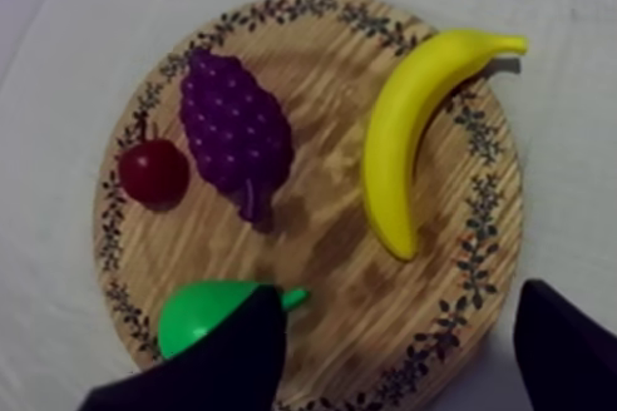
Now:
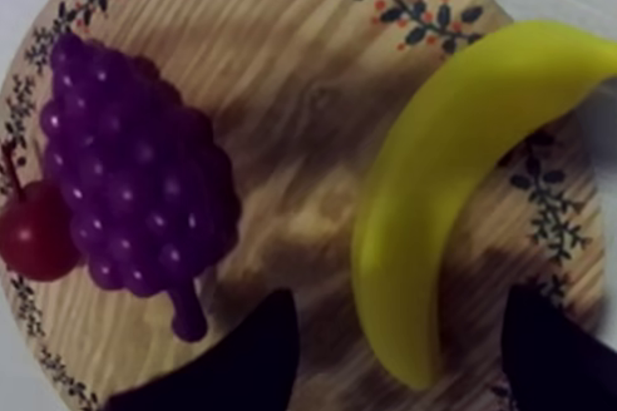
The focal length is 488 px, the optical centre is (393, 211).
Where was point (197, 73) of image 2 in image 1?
[276, 81]
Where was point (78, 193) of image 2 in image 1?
[201, 117]
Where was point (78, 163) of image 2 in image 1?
[204, 101]
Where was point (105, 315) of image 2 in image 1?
[182, 243]
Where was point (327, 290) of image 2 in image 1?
[345, 202]
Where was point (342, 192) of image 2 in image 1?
[357, 141]
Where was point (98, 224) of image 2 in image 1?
[213, 128]
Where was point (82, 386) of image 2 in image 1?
[146, 306]
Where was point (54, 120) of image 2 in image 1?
[190, 85]
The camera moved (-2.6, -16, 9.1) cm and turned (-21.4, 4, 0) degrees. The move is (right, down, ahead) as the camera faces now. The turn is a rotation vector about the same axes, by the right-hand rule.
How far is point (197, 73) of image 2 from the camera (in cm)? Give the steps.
In image 1: (276, 81)
Lens distortion: too large to triangulate
Depth ≈ 19.5 cm
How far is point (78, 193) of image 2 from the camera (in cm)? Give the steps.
In image 1: (201, 117)
Lens distortion: too large to triangulate
Depth ≈ 15.6 cm
